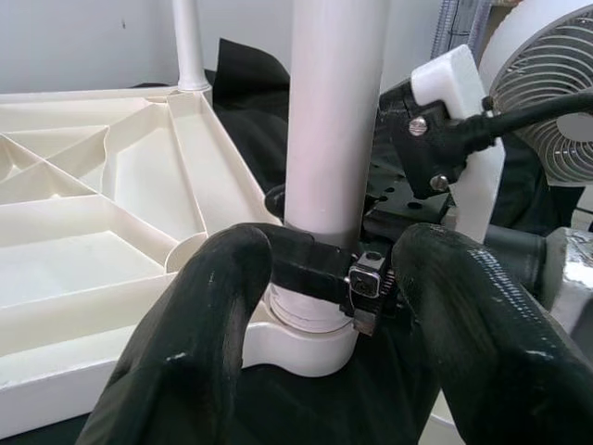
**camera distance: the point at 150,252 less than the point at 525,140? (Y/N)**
Y

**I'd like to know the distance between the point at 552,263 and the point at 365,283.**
75 millimetres

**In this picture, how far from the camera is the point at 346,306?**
161 millimetres

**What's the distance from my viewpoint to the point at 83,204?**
255 millimetres

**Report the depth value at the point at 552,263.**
149 millimetres

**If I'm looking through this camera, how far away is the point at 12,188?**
268 millimetres

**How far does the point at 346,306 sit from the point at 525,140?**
442 millimetres

